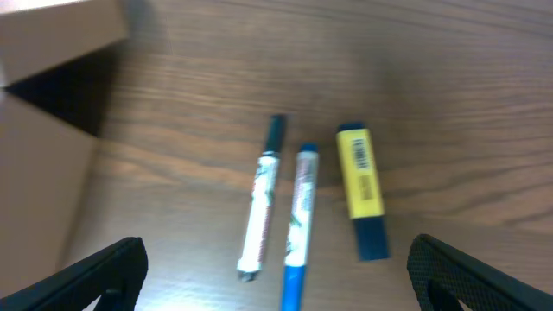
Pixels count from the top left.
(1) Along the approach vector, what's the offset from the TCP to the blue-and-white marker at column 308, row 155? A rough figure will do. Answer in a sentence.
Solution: The forward distance from the fingertips along the gripper's axis to the blue-and-white marker at column 308, row 155 is 15 centimetres.
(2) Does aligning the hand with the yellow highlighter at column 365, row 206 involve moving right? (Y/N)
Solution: Y.
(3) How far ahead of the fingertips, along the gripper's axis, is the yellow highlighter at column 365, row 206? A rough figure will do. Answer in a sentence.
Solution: Looking down the gripper's axis, the fingertips are behind the yellow highlighter at column 365, row 206 by 12 centimetres.
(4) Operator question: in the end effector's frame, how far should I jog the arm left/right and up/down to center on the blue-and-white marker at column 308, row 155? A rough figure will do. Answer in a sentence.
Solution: To center the blue-and-white marker at column 308, row 155 on the tool axis, the gripper moves 3 centimetres to the right and 3 centimetres down.
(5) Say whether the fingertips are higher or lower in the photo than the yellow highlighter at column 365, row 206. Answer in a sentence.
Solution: In the photo, the fingertips appear lower than the yellow highlighter at column 365, row 206.
